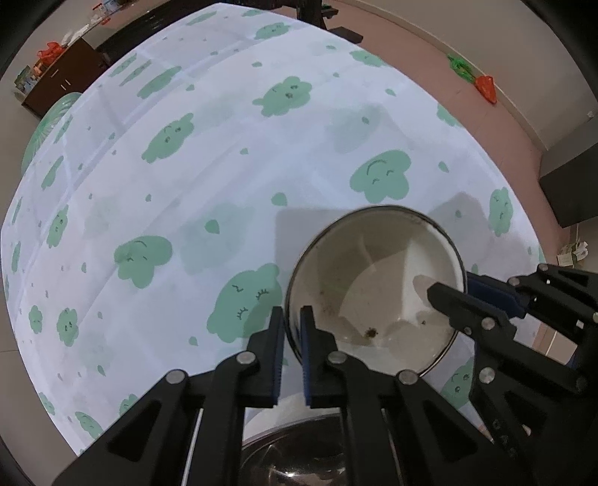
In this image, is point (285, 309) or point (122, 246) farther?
point (122, 246)

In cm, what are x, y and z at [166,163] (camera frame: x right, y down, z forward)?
(-12.3, -9.1, 18.5)

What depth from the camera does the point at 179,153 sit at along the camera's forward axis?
186 millimetres

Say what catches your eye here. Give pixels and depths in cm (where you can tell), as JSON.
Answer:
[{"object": "white bowl", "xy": [377, 292], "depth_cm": 15.2}, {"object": "steel bowl", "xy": [299, 460]}]

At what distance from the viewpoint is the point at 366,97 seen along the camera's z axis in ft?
0.626

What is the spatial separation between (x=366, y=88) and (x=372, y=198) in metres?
0.138

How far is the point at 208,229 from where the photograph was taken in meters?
0.177

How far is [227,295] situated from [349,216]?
110 mm

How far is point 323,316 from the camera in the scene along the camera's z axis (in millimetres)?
152

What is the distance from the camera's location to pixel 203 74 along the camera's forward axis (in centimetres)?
20.1

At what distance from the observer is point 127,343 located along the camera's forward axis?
0.539 feet

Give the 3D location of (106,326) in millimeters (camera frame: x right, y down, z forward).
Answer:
(-188, 71, 165)

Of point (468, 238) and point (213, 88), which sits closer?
point (468, 238)

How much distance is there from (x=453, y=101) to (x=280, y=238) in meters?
0.293

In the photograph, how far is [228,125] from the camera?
0.188 metres

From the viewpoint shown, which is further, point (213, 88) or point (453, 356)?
point (213, 88)

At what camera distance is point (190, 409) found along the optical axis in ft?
0.197

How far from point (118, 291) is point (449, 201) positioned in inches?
12.92
